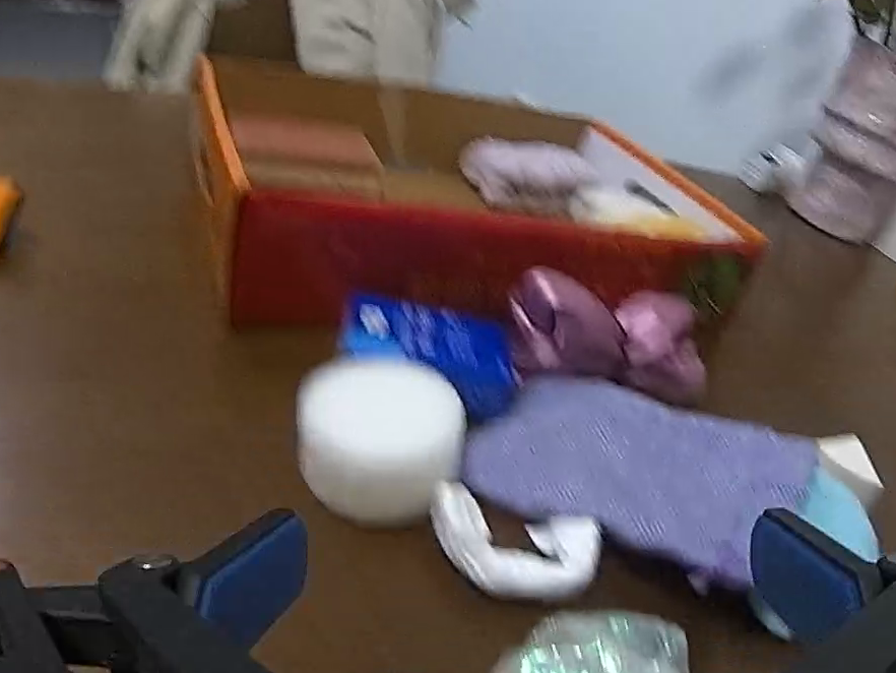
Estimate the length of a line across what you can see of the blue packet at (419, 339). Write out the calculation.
Actual span ≈ 8.5 cm
Edge pixels: (348, 303), (516, 388)
Apparent span = √((516 − 348)² + (388 − 303)²) = 188 px
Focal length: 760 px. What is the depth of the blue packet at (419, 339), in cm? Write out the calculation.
Depth = focal length × actual span / apparent span = 760 × 8.5 / 188 = 34.4 cm
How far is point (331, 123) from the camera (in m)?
0.519
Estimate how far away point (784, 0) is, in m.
1.035
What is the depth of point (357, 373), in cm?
27.7
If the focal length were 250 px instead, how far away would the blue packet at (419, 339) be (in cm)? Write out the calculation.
Depth = focal length × actual span / apparent span = 250 × 8.5 / 188 = 11.3 cm
